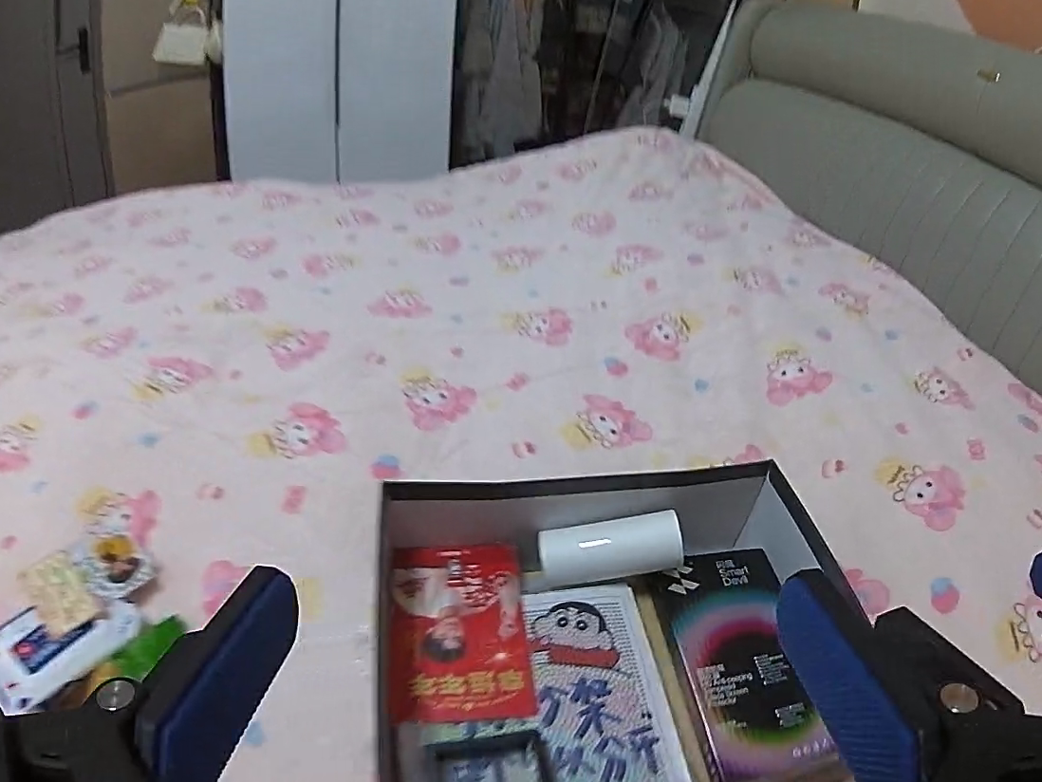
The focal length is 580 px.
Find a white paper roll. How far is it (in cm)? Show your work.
Position in the image: (612, 541)
Edges: (541, 562), (681, 537)
Apparent span = sqrt((681 - 541)^2 + (562 - 537)^2) = 142 px
Real span: about 10.0 cm
Distance from the camera = focal length * real span / apparent span = 580 * 10.0 / 142 = 40.8 cm
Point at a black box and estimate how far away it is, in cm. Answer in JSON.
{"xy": [584, 485], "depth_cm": 40.6}
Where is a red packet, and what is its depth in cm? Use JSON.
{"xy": [460, 637], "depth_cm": 36.1}
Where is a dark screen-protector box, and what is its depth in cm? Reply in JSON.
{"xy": [743, 660], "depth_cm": 35.7}
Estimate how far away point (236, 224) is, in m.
0.962
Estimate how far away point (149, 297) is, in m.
0.738
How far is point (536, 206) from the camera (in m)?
1.067
